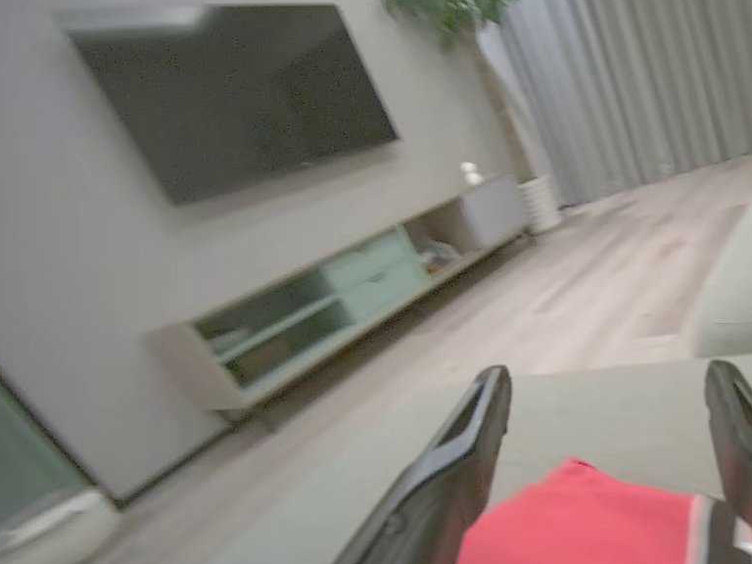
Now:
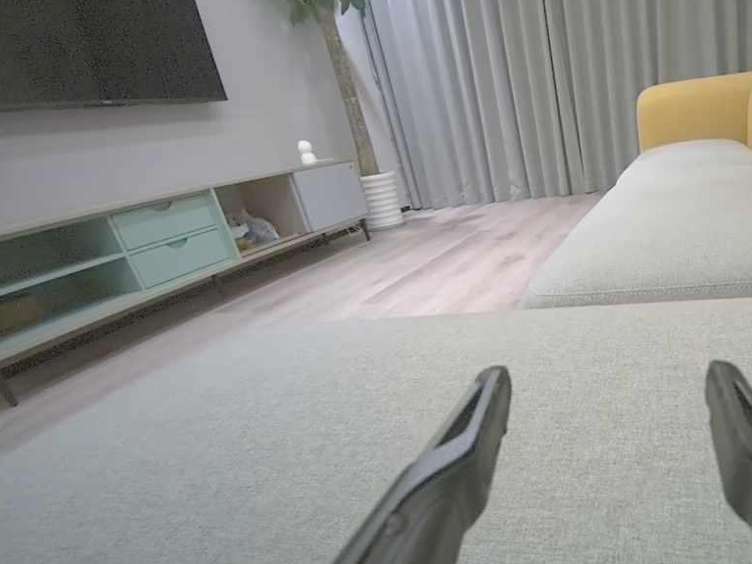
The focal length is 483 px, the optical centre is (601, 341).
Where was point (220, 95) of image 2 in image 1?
[392, 136]
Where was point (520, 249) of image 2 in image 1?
[678, 233]
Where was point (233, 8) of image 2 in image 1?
[393, 53]
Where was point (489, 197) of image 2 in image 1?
[640, 180]
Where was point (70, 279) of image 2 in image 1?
[302, 321]
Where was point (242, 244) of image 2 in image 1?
[429, 268]
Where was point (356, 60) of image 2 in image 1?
[502, 72]
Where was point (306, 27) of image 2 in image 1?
[455, 53]
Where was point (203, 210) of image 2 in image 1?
[394, 244]
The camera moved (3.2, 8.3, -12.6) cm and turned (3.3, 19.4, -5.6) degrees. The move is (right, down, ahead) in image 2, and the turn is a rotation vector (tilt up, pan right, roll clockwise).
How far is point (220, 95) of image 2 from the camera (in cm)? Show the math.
Match in image 1: (392, 136)
Lens distortion: too large to triangulate
Depth: about 228.5 cm
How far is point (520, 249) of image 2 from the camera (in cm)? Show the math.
Match in image 1: (678, 233)
Lens distortion: small
Without the rotation = (678, 233) rotated by (-3.3, -19.4, 5.6) degrees = (522, 262)
Disparity in y = 262 - 249 = 13 px
Pixels from centre = 262 - 341 = -79 px
Depth = (focal length * move down - pixels from centre * move ahead) / disparity = (483 * 8.3 - (-79) * (-12.6)) / 13 = (4008.9 - 995.4) / 13 = 3013.5 / 13 = 231.8 cm
